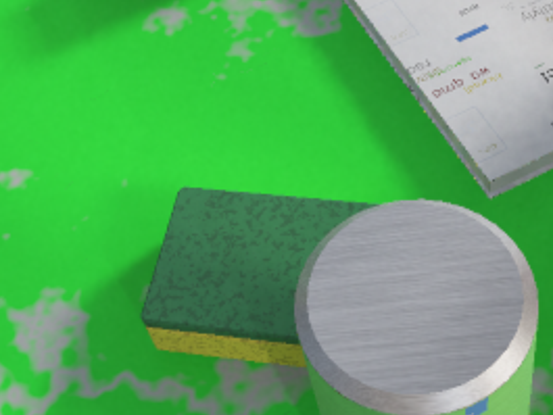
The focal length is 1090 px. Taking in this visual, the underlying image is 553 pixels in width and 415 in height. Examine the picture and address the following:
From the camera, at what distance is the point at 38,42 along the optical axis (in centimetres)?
53.9

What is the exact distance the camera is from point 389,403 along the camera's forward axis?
0.28m

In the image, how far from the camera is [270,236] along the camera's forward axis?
426 mm

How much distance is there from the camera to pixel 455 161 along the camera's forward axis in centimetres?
46.4

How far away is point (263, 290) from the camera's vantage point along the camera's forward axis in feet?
1.36

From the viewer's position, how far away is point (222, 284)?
1.370ft

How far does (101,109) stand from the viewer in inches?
20.06

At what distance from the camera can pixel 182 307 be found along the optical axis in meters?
0.41

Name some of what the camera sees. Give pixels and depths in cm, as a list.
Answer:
- can [422,365]: 28.4 cm
